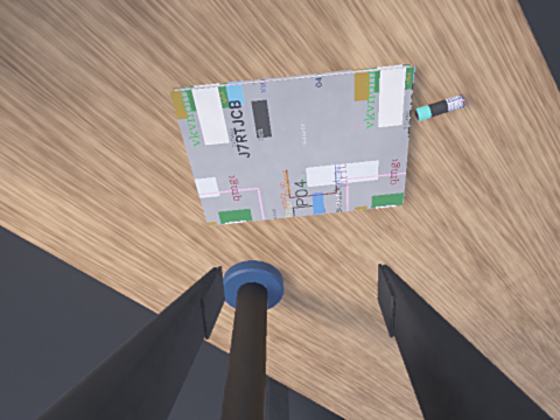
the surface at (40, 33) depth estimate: 14.3 inches
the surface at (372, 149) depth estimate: 16.4 inches
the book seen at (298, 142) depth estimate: 16.2 inches
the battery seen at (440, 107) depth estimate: 15.3 inches
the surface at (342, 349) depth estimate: 25.5 inches
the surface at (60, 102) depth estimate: 15.8 inches
